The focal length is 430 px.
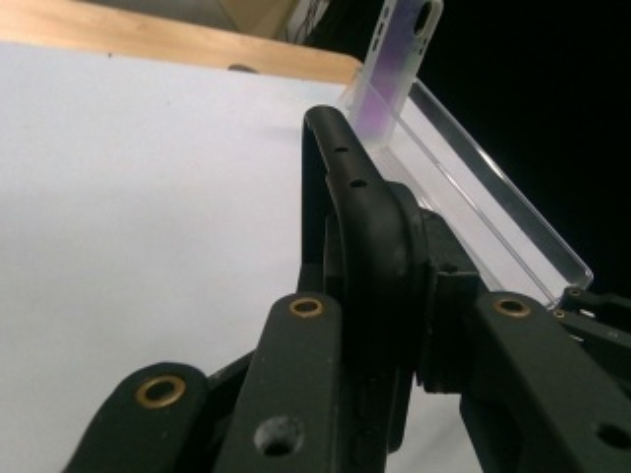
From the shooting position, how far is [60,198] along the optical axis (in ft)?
0.772

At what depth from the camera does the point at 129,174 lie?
268mm

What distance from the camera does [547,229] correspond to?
0.368 metres

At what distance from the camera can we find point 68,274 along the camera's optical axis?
21.2 cm

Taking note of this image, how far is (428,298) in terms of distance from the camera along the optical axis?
0.262ft

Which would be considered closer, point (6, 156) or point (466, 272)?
point (466, 272)

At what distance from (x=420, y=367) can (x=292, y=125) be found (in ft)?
1.120

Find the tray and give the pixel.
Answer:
(511, 231)

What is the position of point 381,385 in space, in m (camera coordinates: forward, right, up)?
(0.087, 0.014, -0.030)

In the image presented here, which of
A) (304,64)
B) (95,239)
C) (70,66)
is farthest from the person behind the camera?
(304,64)

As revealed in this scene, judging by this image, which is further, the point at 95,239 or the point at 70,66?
the point at 70,66

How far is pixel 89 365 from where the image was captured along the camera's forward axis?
0.630ft

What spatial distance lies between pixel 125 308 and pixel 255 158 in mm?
165

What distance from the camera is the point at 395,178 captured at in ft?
1.403

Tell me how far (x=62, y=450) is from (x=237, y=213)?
6.48 inches

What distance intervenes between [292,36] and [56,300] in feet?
5.847

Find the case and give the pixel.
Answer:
[387,87]

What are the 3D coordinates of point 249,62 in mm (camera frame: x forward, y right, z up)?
(472, -71, 191)

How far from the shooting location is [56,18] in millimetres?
358
